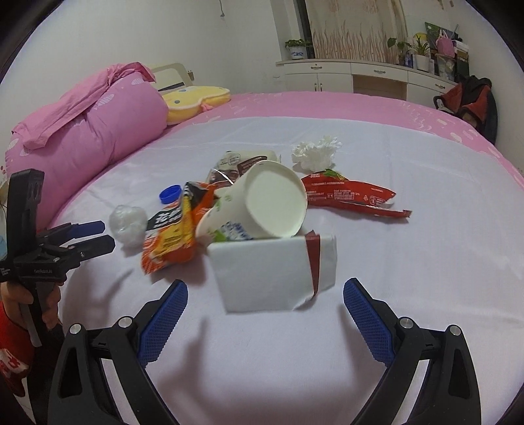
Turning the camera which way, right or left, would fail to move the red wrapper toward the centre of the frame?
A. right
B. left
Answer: B. left
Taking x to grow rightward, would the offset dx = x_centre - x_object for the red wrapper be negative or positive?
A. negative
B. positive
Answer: A. negative
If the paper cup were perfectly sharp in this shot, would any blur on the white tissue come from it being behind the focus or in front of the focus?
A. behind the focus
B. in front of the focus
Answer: A. behind the focus
